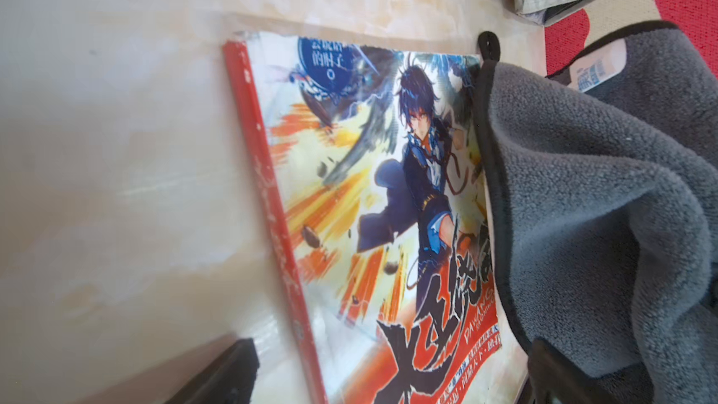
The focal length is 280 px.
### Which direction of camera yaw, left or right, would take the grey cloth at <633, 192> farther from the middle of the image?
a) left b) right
a

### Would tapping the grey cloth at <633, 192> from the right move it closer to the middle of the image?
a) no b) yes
b

